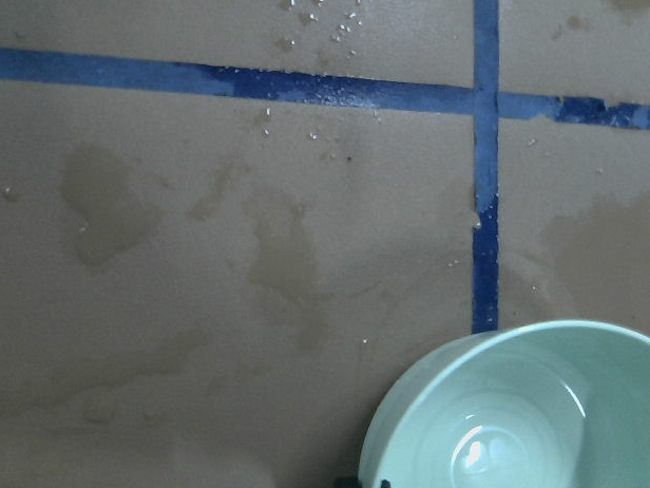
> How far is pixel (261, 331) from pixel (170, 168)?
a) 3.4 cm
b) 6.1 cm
b
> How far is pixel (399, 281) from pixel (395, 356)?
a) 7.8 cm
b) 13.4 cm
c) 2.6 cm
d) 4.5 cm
c
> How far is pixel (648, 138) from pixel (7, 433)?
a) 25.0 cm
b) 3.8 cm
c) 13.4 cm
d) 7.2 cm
a
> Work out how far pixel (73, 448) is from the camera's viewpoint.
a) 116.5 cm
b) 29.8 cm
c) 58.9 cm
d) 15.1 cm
d
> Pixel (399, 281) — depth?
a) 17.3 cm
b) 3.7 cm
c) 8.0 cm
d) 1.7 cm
a
